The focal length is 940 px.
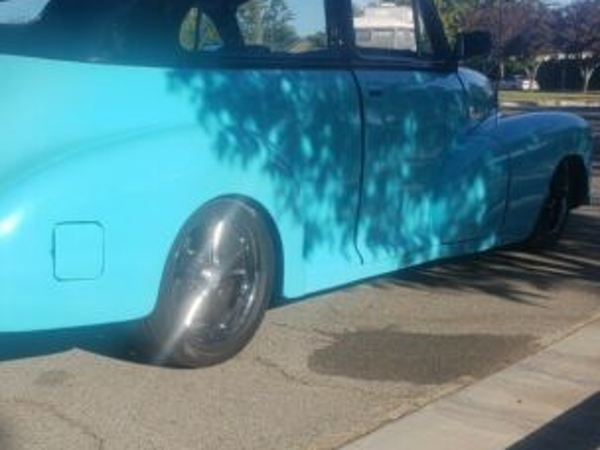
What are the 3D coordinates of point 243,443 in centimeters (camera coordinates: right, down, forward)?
(-20, 77, 325)

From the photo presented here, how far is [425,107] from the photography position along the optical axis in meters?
5.07

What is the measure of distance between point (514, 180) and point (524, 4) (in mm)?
64087

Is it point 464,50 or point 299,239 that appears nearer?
point 299,239

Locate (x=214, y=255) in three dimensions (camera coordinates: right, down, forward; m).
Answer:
(-0.36, 0.13, 3.89)

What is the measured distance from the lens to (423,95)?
16.6 feet

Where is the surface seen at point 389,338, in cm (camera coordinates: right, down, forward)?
(44, 56, 460)

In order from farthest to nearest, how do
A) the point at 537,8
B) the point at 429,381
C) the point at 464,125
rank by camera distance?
the point at 537,8 → the point at 464,125 → the point at 429,381

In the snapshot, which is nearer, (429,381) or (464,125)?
(429,381)

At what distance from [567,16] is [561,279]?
52155 millimetres

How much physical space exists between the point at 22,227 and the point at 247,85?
53.8 inches

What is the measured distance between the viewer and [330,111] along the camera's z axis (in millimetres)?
4431

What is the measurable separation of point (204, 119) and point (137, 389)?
113 cm

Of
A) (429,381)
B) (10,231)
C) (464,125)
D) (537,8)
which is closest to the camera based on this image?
(10,231)

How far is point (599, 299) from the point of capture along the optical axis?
5.44m

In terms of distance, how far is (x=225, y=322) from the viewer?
404cm

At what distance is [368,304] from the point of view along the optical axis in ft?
17.2

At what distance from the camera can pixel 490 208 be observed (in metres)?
5.56

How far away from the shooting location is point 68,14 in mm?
3719

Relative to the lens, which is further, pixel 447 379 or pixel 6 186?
pixel 447 379

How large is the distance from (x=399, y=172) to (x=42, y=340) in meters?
1.99

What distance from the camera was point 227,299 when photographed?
4042 mm

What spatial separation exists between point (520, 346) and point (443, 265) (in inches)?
69.9
